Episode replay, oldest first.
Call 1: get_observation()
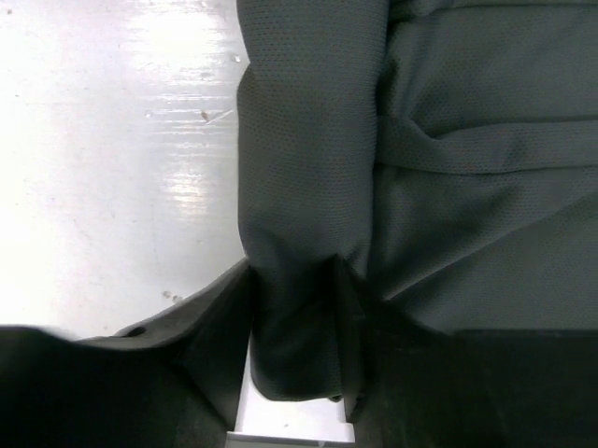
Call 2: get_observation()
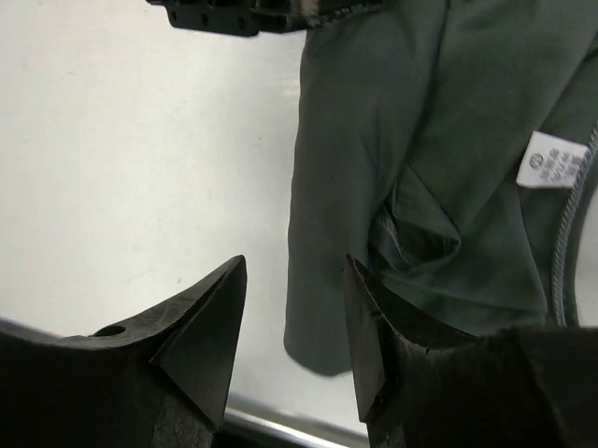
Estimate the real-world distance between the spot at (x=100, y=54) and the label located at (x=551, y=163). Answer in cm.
30.5
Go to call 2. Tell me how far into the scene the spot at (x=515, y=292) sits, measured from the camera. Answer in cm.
19.8
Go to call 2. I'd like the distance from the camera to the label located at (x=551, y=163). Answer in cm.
18.2
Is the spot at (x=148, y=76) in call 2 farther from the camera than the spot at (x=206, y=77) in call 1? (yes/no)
Yes.
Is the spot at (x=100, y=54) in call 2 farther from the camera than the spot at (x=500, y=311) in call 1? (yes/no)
Yes.
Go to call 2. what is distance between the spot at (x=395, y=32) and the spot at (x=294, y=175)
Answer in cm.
9.0
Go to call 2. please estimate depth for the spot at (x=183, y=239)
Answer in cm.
28.0
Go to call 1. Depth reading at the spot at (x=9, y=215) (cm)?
16.3
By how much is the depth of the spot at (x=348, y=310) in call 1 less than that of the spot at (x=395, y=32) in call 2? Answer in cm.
8.8
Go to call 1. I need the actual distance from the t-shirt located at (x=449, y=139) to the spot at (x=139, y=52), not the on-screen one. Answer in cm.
11.7
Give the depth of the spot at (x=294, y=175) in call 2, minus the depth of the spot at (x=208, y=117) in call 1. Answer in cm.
7.1
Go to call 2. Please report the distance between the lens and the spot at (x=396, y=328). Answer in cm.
7.9
